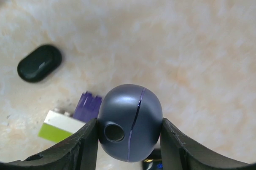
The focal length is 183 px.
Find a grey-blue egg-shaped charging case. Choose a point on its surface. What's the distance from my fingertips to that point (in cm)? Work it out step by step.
Where the fingertips would meet: pixel (130, 123), depth ~ 14.9 cm
Grey-blue egg-shaped charging case: pixel (130, 122), depth ~ 12.1 cm
Forward = object depth - fingertip depth = 12.1 - 14.9 = -2.8 cm
Right of the fingertips ~ 0.1 cm
Down from the fingertips ~ -0.4 cm
Straight-line distance = sqrt(forward**2 + right**2 + down**2) = sqrt((-2.8)**2 + 0.1**2 + (-0.4)**2) = 2.8 cm
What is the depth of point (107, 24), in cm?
30.5
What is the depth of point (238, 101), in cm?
35.0
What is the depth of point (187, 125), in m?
0.323
